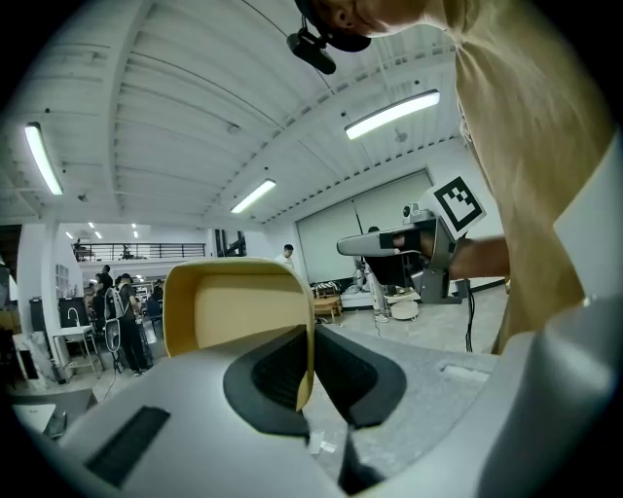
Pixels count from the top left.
Tell me how far into the scene the spot at <349, 286> sits, measured from the camera. Measure in m. Answer in JSON.
Answer: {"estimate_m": 3.62}
For this image, determine the depth of the spot at <381, 154>. Measure in m. Answer in JSON.
Answer: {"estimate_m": 2.41}
Say the depth of the spot at <323, 179>. Measure in m. Answer in JSON.
Answer: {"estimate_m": 3.02}
distance camera the spot at <412, 168>
Measure in m. Answer in JSON.
Answer: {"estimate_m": 2.48}
How far back from the lens is the spot at <284, 242>? Measure in m. Answer in JSON.
Answer: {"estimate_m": 4.36}
